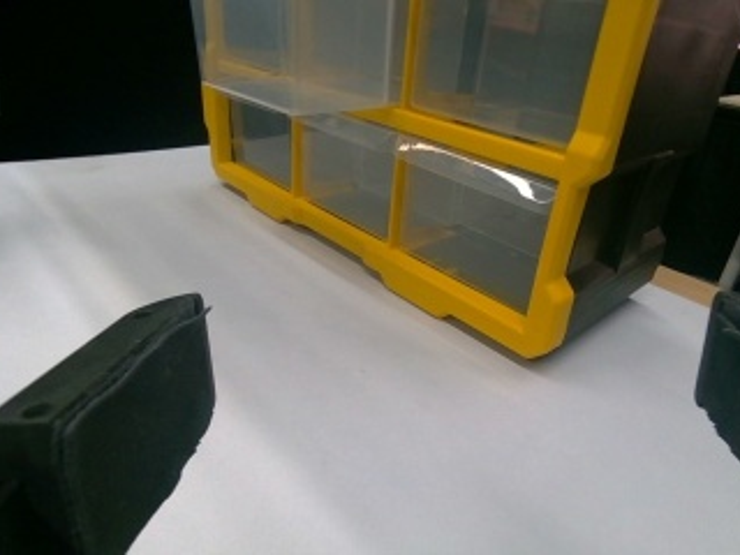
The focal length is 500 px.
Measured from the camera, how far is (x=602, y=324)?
32.7 cm

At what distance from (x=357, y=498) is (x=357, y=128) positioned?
0.233m

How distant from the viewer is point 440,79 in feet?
0.942

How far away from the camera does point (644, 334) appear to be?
1.050 feet

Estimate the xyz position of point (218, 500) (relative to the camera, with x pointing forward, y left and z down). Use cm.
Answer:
(19.8, 5.8, 8.6)

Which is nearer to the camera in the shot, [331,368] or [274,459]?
[274,459]

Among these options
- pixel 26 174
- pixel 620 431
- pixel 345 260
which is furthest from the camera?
pixel 26 174

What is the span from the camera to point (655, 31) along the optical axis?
21.2cm

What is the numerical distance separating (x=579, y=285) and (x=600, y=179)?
59 mm

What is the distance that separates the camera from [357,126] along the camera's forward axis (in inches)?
13.30

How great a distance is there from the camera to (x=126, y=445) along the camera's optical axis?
68 millimetres

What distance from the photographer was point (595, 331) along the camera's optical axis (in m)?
0.319

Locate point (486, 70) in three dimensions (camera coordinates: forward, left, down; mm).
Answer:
(263, -63, -110)

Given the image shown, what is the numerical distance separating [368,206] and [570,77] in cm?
17.3

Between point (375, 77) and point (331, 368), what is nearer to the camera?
point (331, 368)

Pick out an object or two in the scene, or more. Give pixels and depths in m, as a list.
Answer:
- organiser (440,149): 0.291 m

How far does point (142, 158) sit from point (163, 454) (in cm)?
57.1

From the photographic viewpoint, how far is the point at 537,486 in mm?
209
